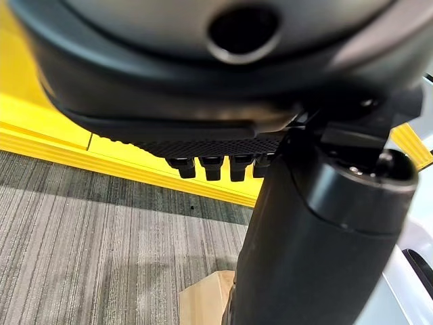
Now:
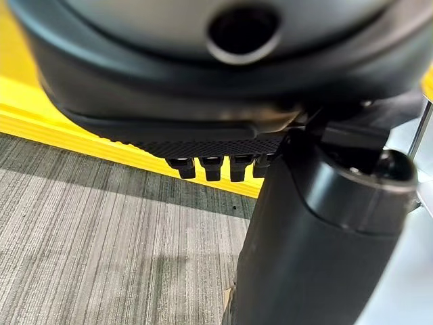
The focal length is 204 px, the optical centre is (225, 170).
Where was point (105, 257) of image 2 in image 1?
[40, 267]
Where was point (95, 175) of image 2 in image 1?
[29, 175]
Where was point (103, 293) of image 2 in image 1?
[38, 307]
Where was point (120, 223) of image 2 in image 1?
[60, 229]
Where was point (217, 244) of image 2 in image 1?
[173, 246]
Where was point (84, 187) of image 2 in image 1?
[16, 190]
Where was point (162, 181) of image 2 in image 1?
[111, 181]
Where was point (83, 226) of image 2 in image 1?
[14, 234]
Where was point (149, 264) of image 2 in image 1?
[95, 271]
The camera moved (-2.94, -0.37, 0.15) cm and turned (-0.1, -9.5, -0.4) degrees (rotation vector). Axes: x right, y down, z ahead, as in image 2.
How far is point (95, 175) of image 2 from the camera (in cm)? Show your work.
Same point in image 1: (29, 175)
Lens distortion: small
Without the rotation = (29, 175) rotated by (0.1, 9.5, 0.4) degrees = (86, 173)
Shift in x = 86 - 95 = -9 px, too small to triangulate
Depth ~ 54.9 cm
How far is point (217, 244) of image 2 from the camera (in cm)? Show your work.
Same point in image 1: (173, 246)
Lens distortion: small
Without the rotation = (173, 246) rotated by (0.1, 9.5, 0.4) degrees = (207, 243)
Shift in x = 207 - 217 = -10 px
Pixels from centre = 207 - 225 = -18 px
Depth = (focal length * move right - pixels from centre * move ahead) / shift = (204 * (-2.94) - (-18) * 0.15) / (-10) = (-599.76 - (-2.7)) / (-10) = -597.06 / (-10) = 59.7 cm
